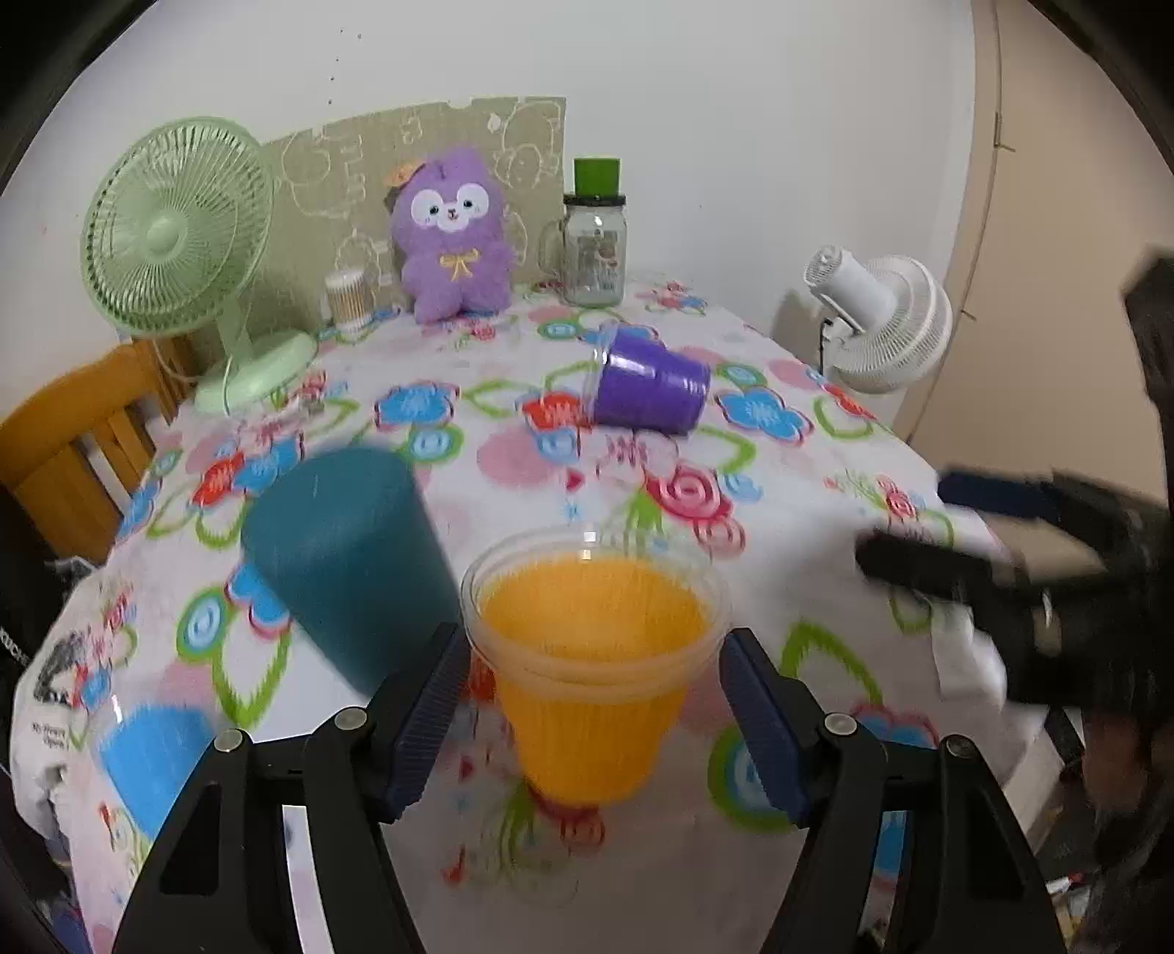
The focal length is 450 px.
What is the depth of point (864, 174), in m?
0.587
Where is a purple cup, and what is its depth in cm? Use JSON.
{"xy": [642, 385], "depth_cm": 28.3}
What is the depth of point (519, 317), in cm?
47.8
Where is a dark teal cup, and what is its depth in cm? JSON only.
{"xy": [340, 538], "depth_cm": 11.0}
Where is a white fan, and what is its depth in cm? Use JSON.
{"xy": [899, 312], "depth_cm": 57.4}
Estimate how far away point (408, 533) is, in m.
0.129
